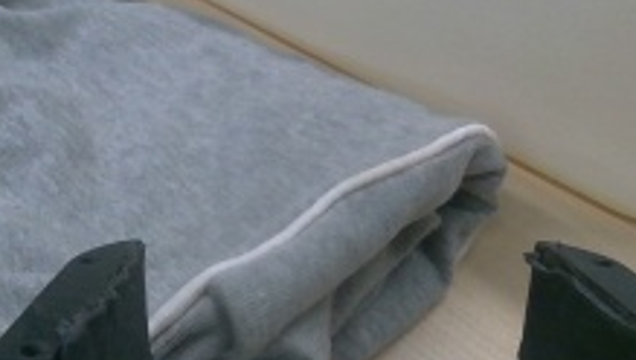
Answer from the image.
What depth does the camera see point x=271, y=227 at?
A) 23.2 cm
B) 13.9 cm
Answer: B)
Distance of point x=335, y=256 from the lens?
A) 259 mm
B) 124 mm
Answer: B)
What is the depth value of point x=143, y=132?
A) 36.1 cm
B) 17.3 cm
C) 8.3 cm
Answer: B)
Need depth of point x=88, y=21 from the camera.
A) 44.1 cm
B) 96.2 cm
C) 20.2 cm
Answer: C)
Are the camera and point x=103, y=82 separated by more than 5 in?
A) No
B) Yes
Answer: B)
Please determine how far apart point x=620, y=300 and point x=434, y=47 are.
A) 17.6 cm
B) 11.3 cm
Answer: B)
